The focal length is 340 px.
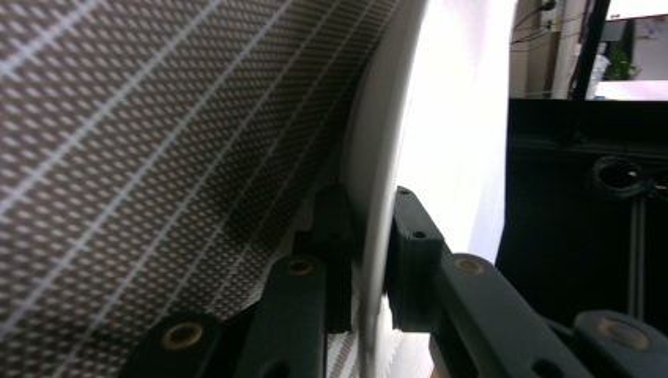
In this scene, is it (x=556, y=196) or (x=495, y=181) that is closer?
(x=495, y=181)

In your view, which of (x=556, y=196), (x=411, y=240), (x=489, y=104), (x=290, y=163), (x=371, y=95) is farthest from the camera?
(x=556, y=196)

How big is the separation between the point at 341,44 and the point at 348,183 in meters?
0.059

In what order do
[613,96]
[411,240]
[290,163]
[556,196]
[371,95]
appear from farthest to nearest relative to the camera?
[613,96] → [556,196] → [290,163] → [371,95] → [411,240]

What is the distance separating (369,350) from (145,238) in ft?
0.192

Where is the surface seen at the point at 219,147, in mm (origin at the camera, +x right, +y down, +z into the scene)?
(-31, -11, 92)

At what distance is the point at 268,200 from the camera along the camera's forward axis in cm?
11.2

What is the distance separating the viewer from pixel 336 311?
79mm

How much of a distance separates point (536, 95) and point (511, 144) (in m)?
0.624

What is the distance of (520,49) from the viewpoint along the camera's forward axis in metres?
1.689

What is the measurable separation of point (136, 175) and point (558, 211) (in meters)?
1.526

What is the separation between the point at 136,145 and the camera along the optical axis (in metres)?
0.073

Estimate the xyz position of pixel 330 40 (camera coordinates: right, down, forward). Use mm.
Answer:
(-2, -54, 123)

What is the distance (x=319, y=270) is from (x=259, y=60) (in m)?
0.063

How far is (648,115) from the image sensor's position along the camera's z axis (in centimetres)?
118.2

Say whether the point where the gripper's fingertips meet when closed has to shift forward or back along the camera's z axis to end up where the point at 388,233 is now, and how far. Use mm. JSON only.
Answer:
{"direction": "back", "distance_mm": 35}

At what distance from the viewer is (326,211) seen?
0.089 meters

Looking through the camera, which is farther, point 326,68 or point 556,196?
point 556,196

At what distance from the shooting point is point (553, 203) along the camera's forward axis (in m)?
1.308

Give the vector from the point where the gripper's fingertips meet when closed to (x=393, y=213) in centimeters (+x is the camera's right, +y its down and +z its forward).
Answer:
(0.4, -0.2, -3.6)

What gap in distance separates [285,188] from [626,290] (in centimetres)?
156.4

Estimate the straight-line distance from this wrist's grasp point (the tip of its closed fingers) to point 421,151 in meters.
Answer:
0.094

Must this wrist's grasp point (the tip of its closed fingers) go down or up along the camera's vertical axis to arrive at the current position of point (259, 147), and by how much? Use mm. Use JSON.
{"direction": "up", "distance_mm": 20}

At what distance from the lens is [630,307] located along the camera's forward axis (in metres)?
1.198

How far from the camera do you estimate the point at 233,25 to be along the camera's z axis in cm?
8.8

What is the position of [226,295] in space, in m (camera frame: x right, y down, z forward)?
(-0.033, 0.032, 0.104)
